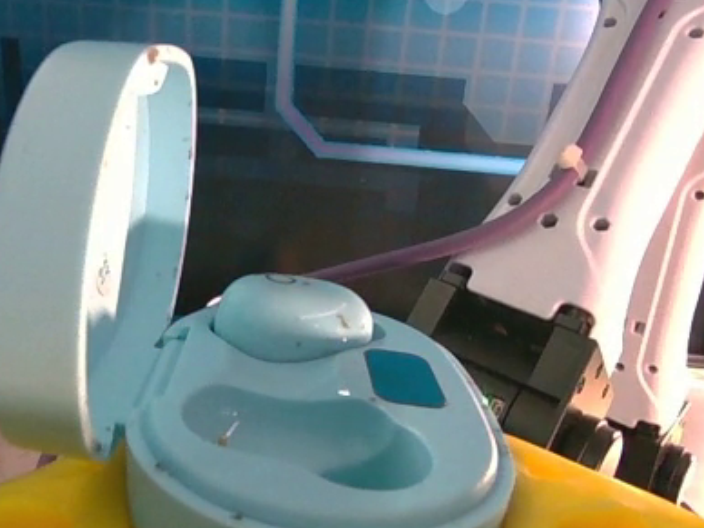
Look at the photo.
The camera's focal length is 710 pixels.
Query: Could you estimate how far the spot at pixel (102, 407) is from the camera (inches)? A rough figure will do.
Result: 3 in
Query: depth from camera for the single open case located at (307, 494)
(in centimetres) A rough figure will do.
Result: 6 cm
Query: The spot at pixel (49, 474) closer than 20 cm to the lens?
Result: Yes
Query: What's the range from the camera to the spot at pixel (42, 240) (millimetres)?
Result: 59 mm
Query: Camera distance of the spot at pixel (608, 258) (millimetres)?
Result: 257 mm
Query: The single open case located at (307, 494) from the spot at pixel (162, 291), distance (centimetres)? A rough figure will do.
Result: 5 cm
